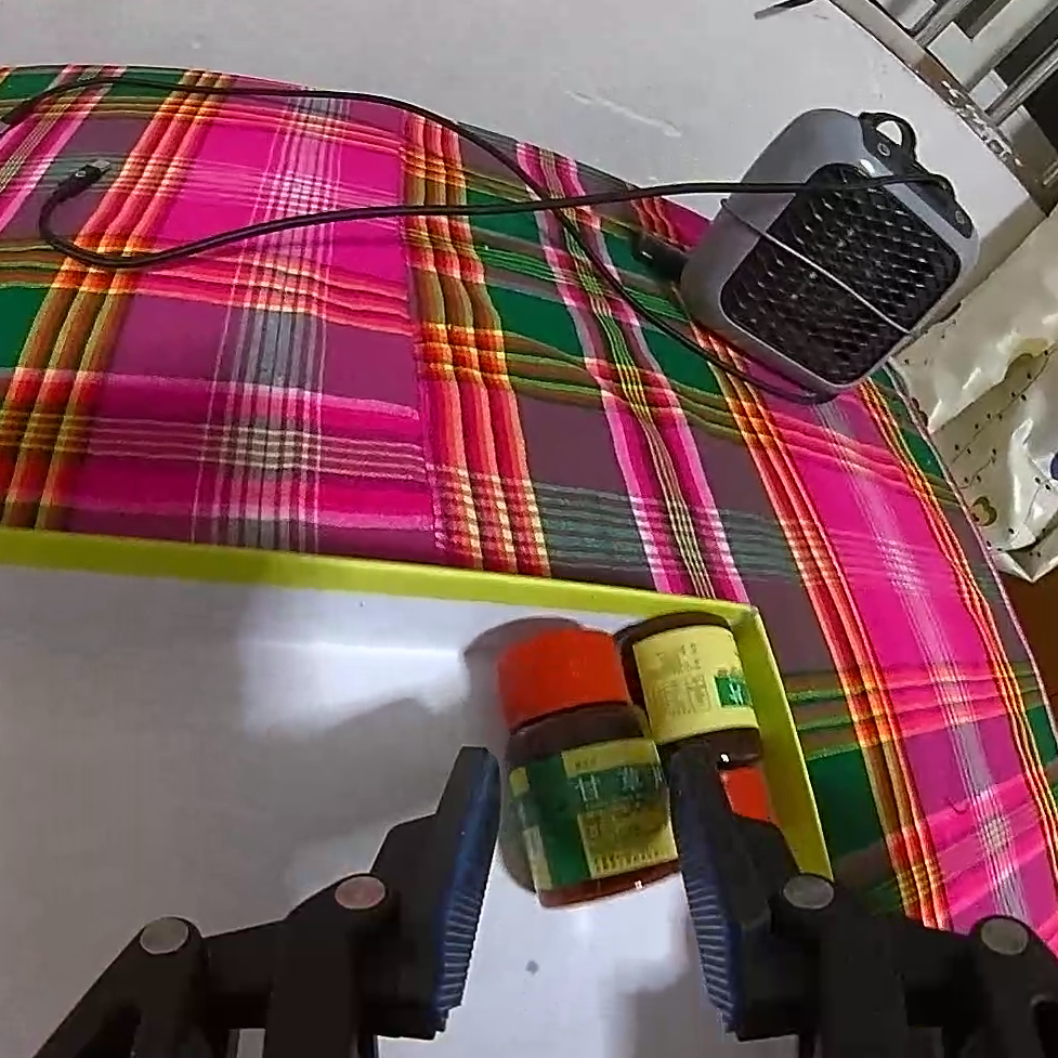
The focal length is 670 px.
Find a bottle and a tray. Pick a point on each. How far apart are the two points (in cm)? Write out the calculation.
Bottle: pixel (585, 776), depth ≈ 12.5 cm
Tray: pixel (74, 742), depth ≈ 10.2 cm
Offset across the image ≈ 10.3 cm
Depth offset = 12.5 − 10.2 = 2.3 cm
Straight-line distance = √(offset across the image² + depth offset²) = √(10.3² + 2.3²) = 10.6 cm
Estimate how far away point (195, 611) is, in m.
0.116
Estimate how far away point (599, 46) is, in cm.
37.4
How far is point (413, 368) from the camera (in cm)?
20.0
